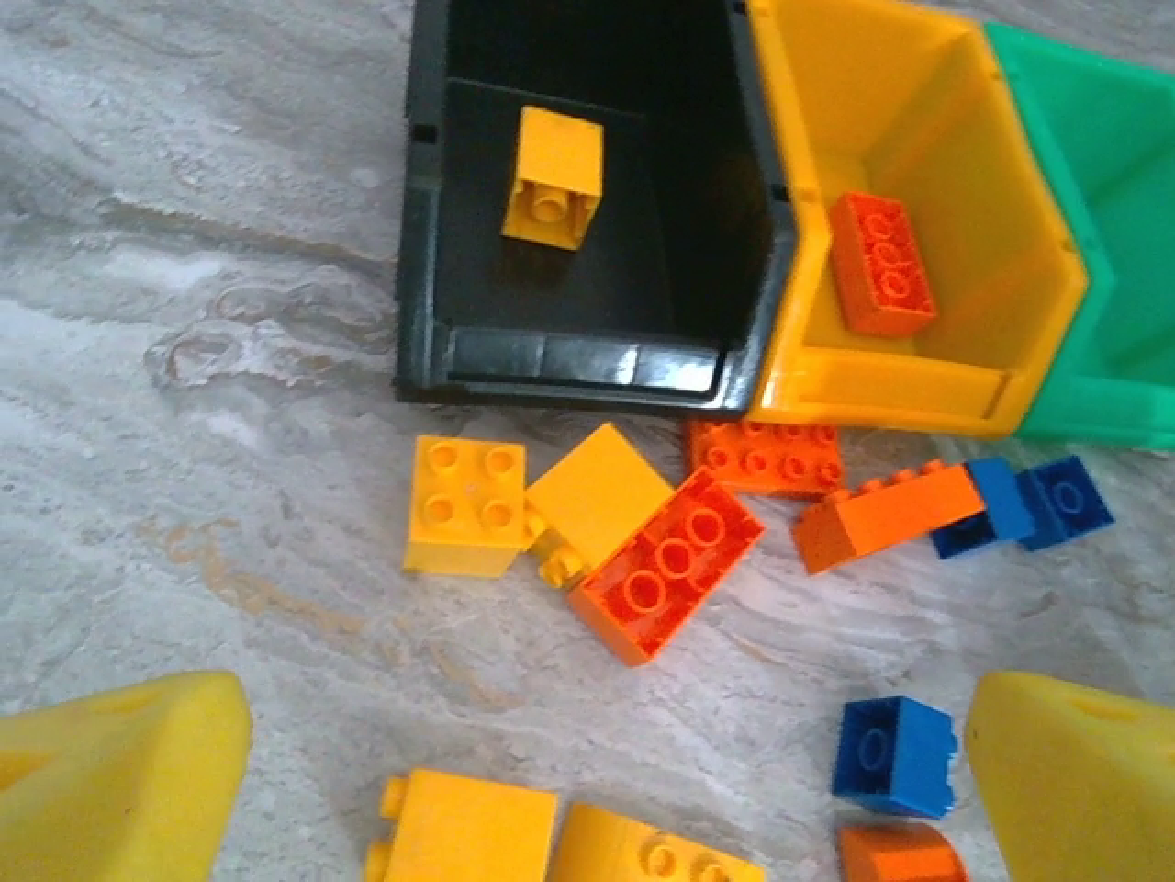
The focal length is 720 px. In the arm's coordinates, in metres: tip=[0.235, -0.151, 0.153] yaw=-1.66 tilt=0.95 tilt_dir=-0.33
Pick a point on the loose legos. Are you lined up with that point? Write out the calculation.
Loose legos: at (625, 533)
Going straight down, the gripper lands at: (459, 760)
Error right in the image ≈ 0.041 m
Error up in the image ≈ 0.063 m
Image right, in the arm's axes = (cos(yaw), sin(yaw)) = (cos(-1.66), sin(-1.66)) = (-0.089, -0.996)
Image up, in the arm's axes = (-sin(yaw), cos(yaw)) = (0.996, -0.089)
Move = error right × image right + error up × image up = 0.041 × (-0.089, -0.996) + 0.063 × (0.996, -0.089) = (0.059, -0.046) m
Goal = tip + move = (0.235, -0.151) + (0.059, -0.046) = (0.294, -0.197) m
Distance to move = √(0.059² + (-0.046)²) = 0.075 m
Lined up (within 0.02 m)? 0.075 ≥ 0.02, so no
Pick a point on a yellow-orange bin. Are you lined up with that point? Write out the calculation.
Yellow-orange bin: at (918, 388)
Going straight down, the gripper lands at: (459, 760)
Error right in the image ≈ 0.154 m
Error up in the image ≈ 0.128 m
Image right, in the arm's axes = (cos(yaw), sin(yaw)) = (cos(-1.66), sin(-1.66)) = (-0.089, -0.996)
Image up, in the arm's axes = (-sin(yaw), cos(yaw)) = (0.996, -0.089)
Move = error right × image right + error up × image up = 0.154 × (-0.089, -0.996) + 0.128 × (0.996, -0.089) = (0.114, -0.165) m
Goal = tip + move = (0.235, -0.151) + (0.114, -0.165) = (0.349, -0.316) m
Distance to move = √(0.114² + (-0.165)²) = 0.201 m
Lined up (within 0.02 m)? 0.201 ≥ 0.02, so no
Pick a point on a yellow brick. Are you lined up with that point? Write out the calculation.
Yellow brick: at (549, 175)
Going straight down, the gripper lands at: (459, 760)
Error right in the image ≈ 0.010 m
Error up in the image ≈ 0.194 m
Image right, in the arm's axes = (cos(yaw), sin(yaw)) = (cos(-1.66), sin(-1.66)) = (-0.089, -0.996)
Image up, in the arm's axes = (-sin(yaw), cos(yaw)) = (0.996, -0.089)
Move = error right × image right + error up × image up = 0.010 × (-0.089, -0.996) + 0.194 × (0.996, -0.089) = (0.192, -0.027) m
Goal = tip + move = (0.235, -0.151) + (0.192, -0.027) = (0.427, -0.178) m
Distance to move = √(0.192² + (-0.027)²) = 0.194 m
Lined up (within 0.02 m)? 0.194 ≥ 0.02, so no
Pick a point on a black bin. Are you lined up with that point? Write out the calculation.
Black bin: at (426, 221)
Going straight down, the gripper lands at: (459, 760)
Error right in the image ≈ -0.031 m
Error up in the image ≈ 0.132 m
Image right, in the arm's axes = (cos(yaw), sin(yaw)) = (cos(-1.66), sin(-1.66)) = (-0.089, -0.996)
Image up, in the arm's axes = (-sin(yaw), cos(yaw)) = (0.996, -0.089)
Move = error right × image right + error up × image up = -0.031 × (-0.089, -0.996) + 0.132 × (0.996, -0.089) = (0.134, 0.019) m
Goal = tip + move = (0.235, -0.151) + (0.134, 0.019) = (0.369, -0.132) m
Distance to move = √(0.134² + 0.019²) = 0.135 m
Lined up (within 0.02 m)? 0.135 ≥ 0.02, so no
